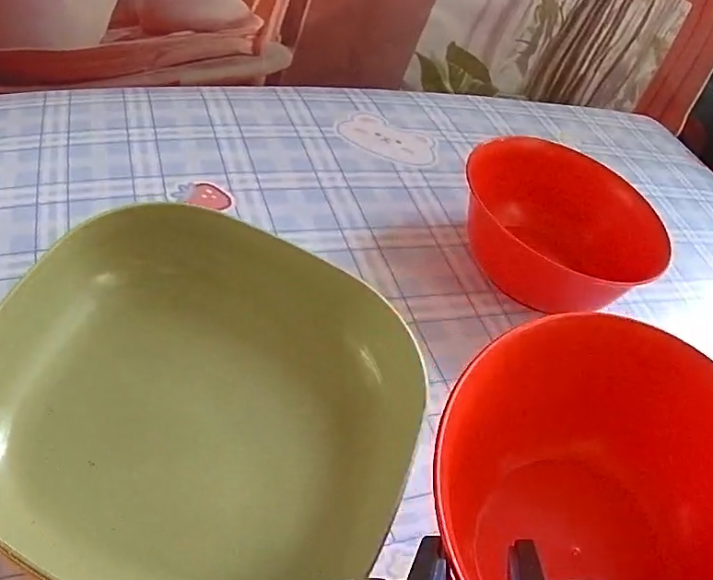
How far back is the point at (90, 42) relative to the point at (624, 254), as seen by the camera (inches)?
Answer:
4.1 inches
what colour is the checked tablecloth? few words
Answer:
Light blue and white
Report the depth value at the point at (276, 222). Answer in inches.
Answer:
12.7 inches
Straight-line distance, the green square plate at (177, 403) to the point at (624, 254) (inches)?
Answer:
9.0 inches
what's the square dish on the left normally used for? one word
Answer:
Serving
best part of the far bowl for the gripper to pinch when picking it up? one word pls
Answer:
Rim
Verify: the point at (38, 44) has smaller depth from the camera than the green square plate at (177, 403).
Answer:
no
